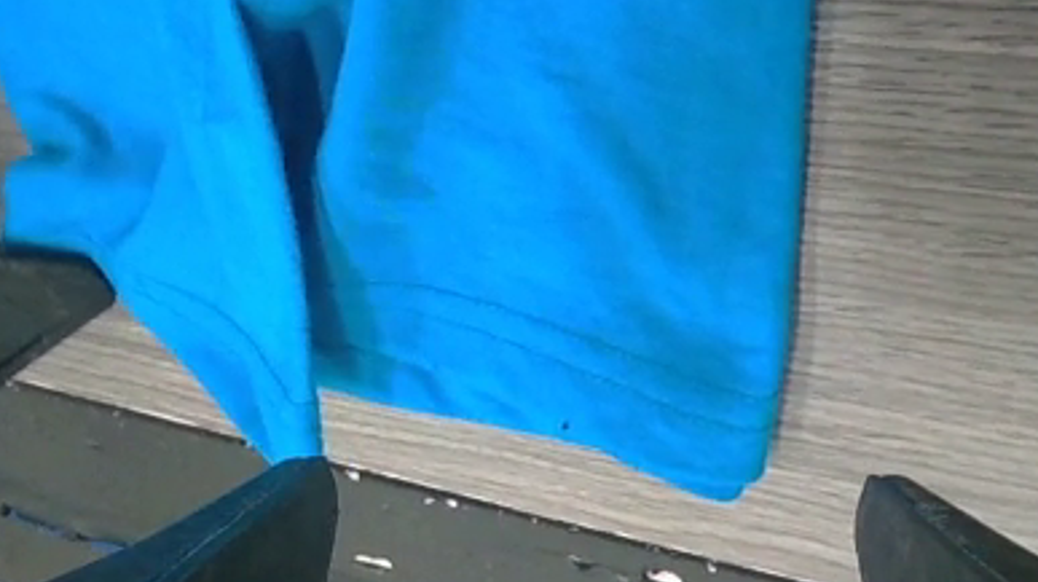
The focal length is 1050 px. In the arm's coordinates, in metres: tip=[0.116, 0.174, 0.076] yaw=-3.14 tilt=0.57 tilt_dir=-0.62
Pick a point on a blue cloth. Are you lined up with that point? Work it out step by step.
Blue cloth: at (395, 36)
Going straight down, the gripper lands at: (734, 328)
Error right in the image ≈ -0.060 m
Error up in the image ≈ 0.048 m
Image right, in the arm's axes = (cos(yaw), sin(yaw)) = (cos(-3.14), sin(-3.14)) = (-1.000, -0.002)
Image up, in the arm's axes = (-sin(yaw), cos(yaw)) = (0.002, -1.000)
Move = error right · image right + error up · image up = -0.060 · (-1.000, -0.002) + 0.048 · (0.002, -1.000) = (0.060, -0.048) m
New position = tip + move = (0.116, 0.174) + (0.060, -0.048) = (0.176, 0.126) m
Distance to move = √(0.060² + (-0.048)²) = 0.077 m
Lined up (within 0.02 m)? 0.077 ≥ 0.02, so no
